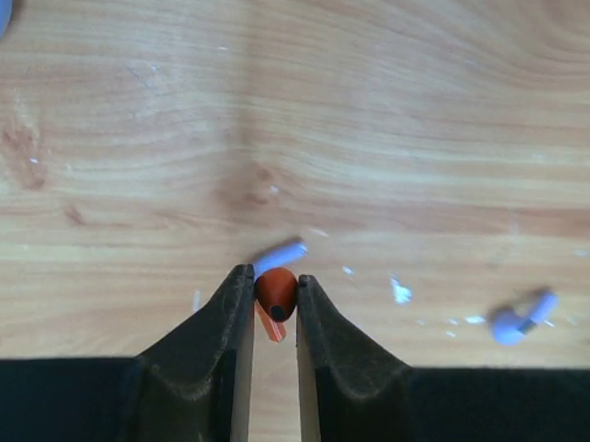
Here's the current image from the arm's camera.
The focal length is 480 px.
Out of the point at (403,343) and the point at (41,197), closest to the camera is the point at (41,197).
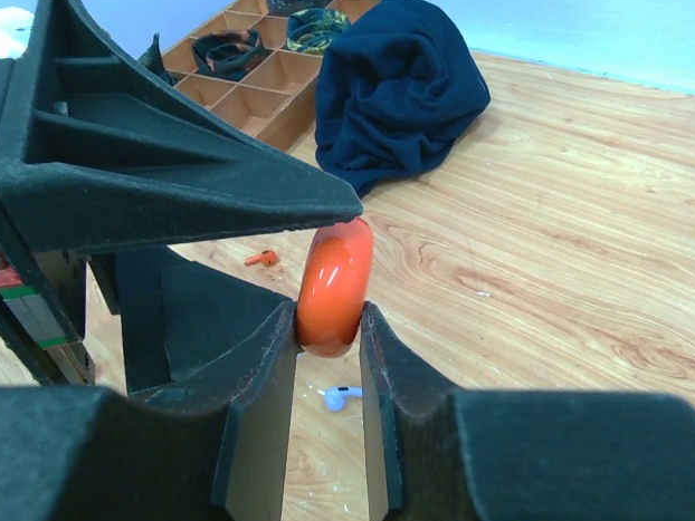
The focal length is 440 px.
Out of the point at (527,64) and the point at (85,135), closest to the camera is the point at (85,135).
